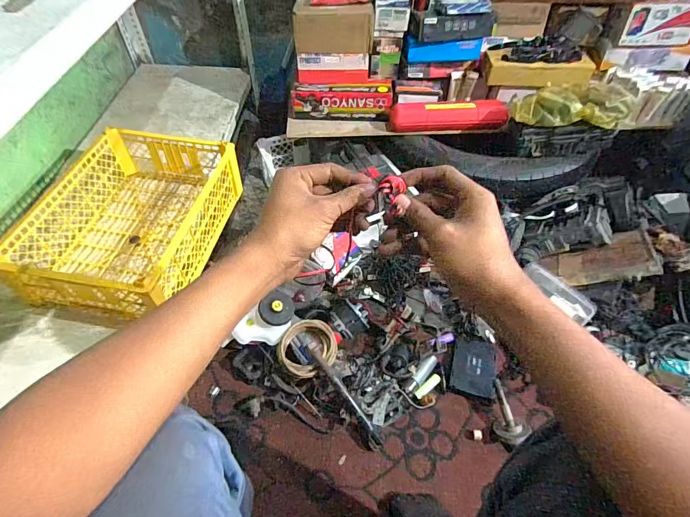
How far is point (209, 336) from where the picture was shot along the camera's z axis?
283 millimetres

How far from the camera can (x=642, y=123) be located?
1.035 meters

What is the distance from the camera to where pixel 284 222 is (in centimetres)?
31.8

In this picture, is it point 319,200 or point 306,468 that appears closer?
point 319,200

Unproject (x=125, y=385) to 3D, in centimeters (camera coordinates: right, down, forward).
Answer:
(-14.1, 8.2, 23.7)

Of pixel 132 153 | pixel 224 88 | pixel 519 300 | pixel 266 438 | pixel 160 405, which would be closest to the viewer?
pixel 160 405

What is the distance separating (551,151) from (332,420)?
31.58 inches

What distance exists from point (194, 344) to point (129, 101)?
1.159 m

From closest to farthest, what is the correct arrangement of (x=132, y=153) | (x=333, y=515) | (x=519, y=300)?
1. (x=519, y=300)
2. (x=333, y=515)
3. (x=132, y=153)

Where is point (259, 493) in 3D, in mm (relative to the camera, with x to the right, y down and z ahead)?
(-163, 446, 703)

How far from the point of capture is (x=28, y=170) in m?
0.882

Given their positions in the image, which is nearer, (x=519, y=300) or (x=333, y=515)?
(x=519, y=300)

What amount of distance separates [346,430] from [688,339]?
757 millimetres

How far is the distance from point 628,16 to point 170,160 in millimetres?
1144

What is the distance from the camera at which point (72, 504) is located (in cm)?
21.9

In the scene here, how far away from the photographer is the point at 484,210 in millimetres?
326

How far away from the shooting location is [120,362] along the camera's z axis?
244 millimetres

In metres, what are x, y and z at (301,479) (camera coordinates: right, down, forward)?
(-0.085, 0.424, 0.713)

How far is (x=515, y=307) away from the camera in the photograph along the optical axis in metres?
0.298

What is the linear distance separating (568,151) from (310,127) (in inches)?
25.20

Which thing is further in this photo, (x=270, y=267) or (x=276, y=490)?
(x=276, y=490)

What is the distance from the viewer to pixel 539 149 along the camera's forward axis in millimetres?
943

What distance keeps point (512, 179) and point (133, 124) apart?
1042 millimetres
